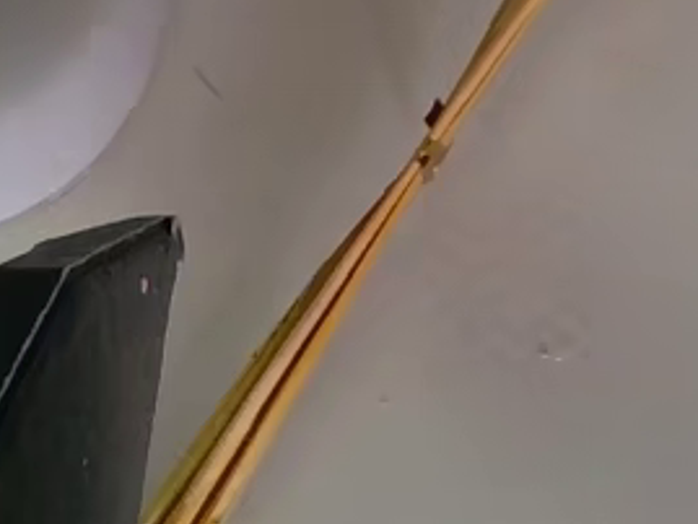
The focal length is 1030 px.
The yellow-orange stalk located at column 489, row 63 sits 0.142 m from the camera.
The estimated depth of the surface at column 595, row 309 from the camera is 0.153 m.
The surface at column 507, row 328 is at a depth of 0.154 m.
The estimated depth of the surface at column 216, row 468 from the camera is 0.142 m.
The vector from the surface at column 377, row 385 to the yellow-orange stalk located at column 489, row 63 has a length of 0.050 m.
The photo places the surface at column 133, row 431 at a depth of 0.094 m.
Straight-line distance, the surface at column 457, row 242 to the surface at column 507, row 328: 0.015 m.
